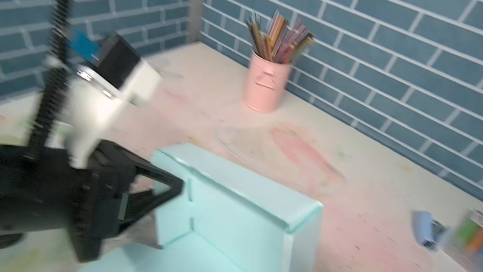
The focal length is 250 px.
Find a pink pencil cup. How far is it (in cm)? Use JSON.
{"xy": [266, 81], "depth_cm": 55.8}
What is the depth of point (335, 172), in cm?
51.0
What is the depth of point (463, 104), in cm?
51.8
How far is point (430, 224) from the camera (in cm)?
42.8
